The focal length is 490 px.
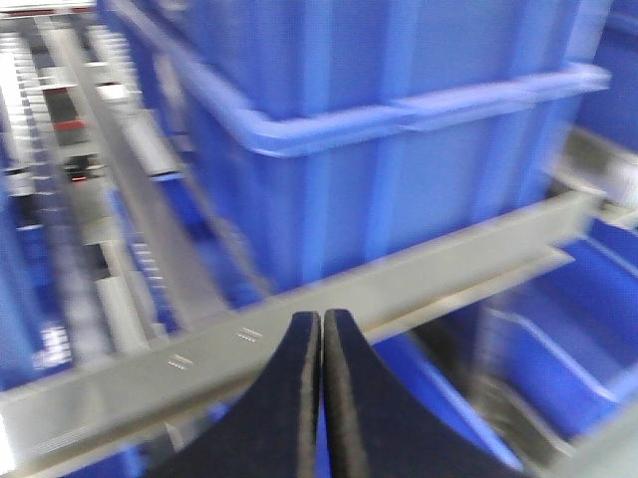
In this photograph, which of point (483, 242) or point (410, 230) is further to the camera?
point (483, 242)

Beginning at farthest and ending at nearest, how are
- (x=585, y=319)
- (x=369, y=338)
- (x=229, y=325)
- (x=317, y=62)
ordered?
1. (x=585, y=319)
2. (x=369, y=338)
3. (x=229, y=325)
4. (x=317, y=62)

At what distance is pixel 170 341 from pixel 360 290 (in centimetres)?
17.1

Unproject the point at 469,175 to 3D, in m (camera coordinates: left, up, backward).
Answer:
(-0.147, 0.047, -0.484)

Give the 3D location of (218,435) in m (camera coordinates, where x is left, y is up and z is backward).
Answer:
(0.014, -0.029, -0.069)

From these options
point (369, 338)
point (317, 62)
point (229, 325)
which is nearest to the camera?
point (317, 62)

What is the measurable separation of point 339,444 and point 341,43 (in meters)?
0.330

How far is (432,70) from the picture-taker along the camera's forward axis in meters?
0.408

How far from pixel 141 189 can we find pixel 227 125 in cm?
14.4

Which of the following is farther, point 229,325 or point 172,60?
point 172,60

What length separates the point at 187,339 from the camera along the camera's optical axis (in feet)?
1.308

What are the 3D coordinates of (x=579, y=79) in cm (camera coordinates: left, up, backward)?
(-24.5, 13.6, -46.8)

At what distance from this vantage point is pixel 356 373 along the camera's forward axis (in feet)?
0.284

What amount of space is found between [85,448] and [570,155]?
78.0cm

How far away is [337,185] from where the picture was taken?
0.403 m

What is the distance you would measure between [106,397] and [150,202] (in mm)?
185

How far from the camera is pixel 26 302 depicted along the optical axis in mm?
382

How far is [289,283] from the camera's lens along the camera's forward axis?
0.444m

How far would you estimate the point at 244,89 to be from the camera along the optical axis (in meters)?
0.409

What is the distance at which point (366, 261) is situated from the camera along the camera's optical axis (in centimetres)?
47.1

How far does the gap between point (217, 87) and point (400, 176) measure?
17.5cm

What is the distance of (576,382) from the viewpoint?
910 millimetres

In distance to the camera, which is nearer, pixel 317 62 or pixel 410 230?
pixel 317 62
